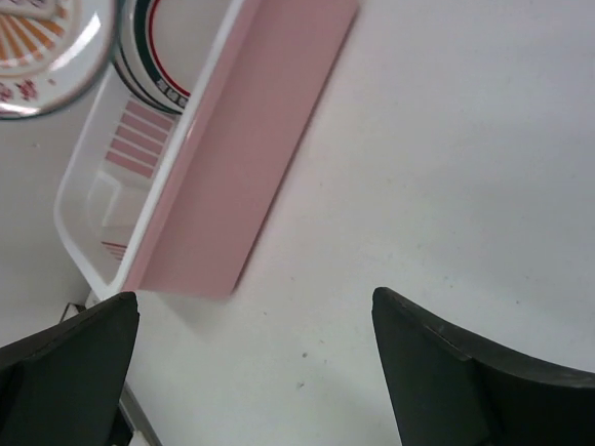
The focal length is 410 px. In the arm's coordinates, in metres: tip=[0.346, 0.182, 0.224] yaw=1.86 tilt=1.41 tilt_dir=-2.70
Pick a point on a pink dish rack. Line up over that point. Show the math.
Pink dish rack: pixel (165, 197)
Spot straight below the gripper: (460, 367)
Offset right in the picture ≈ -0.167 m
Offset up in the picture ≈ 0.149 m
Picture right, in the arm's axes = (cos(yaw), sin(yaw)) = (cos(1.86), sin(1.86)) = (-0.285, 0.958)
Picture up, in the arm's axes = (-sin(yaw), cos(yaw)) = (-0.958, -0.285)
Move = offset right × picture right + offset up × picture up = -0.167 × (-0.285, 0.958) + 0.149 × (-0.958, -0.285) = (-0.095, -0.202) m
Goal = tip + move = (0.346, 0.182) + (-0.095, -0.202) = (0.251, -0.020) m
Distance to move = √((-0.095)² + (-0.202)²) = 0.223 m
Already lined up (within 0.02 m)? 0.223 ≥ 0.02, so no
